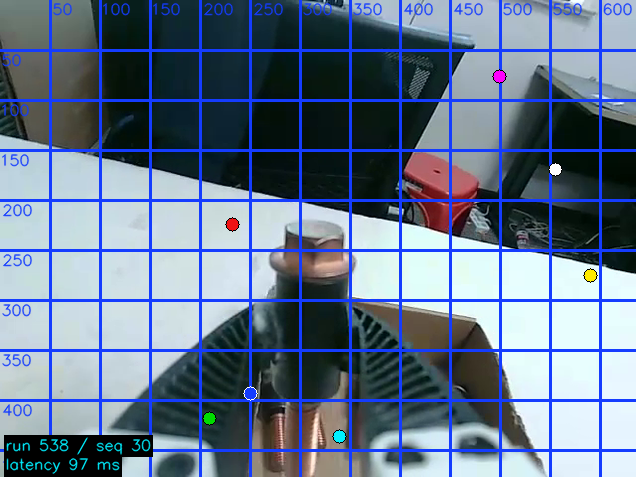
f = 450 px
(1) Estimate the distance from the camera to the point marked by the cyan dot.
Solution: 282mm.
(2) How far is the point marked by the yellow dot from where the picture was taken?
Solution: 549mm.
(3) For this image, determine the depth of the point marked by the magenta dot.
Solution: 2184mm.
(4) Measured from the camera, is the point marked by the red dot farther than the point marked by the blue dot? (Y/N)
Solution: Y.
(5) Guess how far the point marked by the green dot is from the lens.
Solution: 87mm.
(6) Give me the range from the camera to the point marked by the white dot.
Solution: 2395mm.
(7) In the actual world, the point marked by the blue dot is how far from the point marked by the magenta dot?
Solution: 2396mm.
